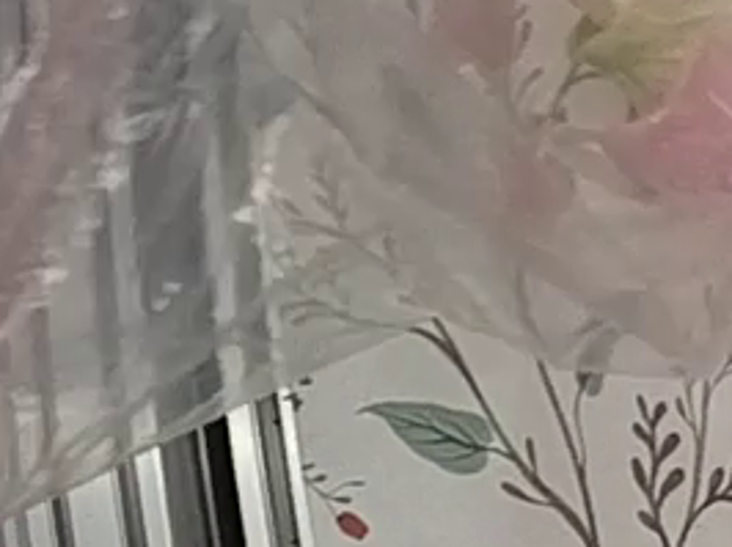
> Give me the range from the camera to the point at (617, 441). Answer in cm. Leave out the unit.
19.6
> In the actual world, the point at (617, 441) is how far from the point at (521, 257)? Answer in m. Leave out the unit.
0.047
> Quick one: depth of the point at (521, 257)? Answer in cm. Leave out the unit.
21.0
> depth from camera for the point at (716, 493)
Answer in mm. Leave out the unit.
185
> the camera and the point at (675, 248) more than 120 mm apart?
Yes.
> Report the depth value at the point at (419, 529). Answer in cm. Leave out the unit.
21.6
